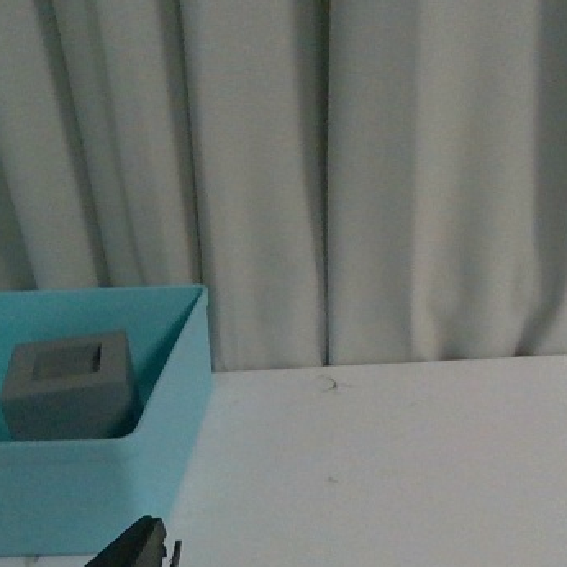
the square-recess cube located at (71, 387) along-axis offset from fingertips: 33 centimetres
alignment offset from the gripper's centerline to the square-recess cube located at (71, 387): left 21 centimetres / down 18 centimetres
